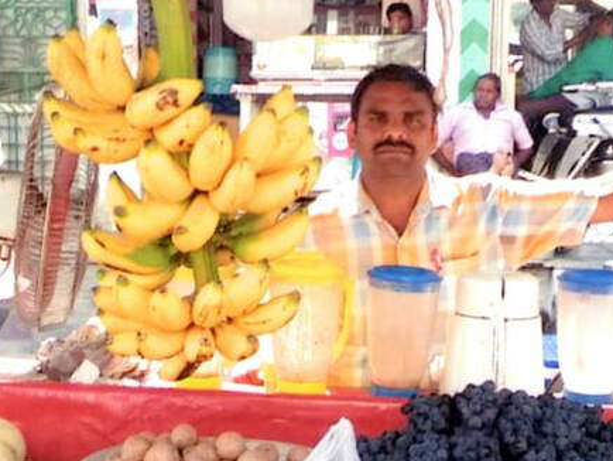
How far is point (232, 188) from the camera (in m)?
1.805
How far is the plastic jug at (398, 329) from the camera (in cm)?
259.8
